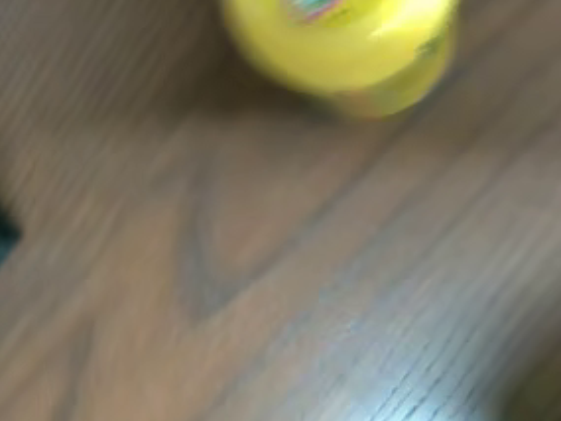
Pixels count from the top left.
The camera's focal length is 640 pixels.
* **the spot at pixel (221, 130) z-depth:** 255 millimetres.
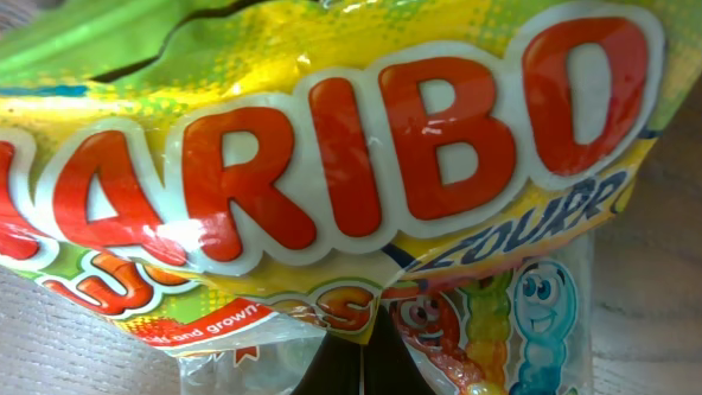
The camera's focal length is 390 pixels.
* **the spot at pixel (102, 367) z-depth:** 132 millimetres.
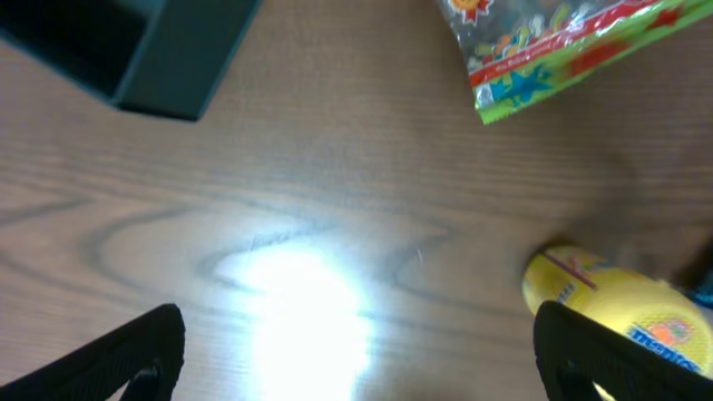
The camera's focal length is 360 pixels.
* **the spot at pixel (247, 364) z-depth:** 283 millimetres.
